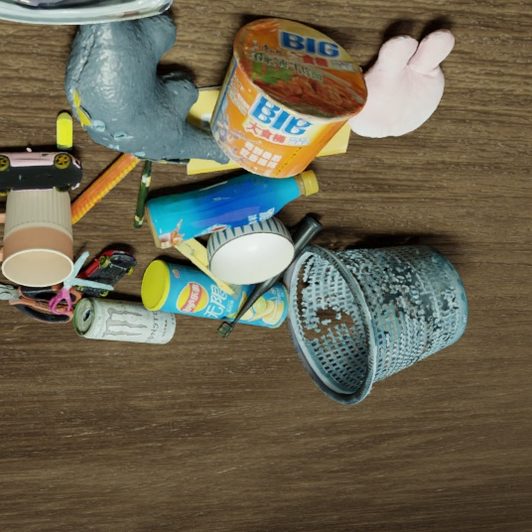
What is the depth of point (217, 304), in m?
1.27
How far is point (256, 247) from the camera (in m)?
1.19
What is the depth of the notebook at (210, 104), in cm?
109.4
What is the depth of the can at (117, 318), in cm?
132.0
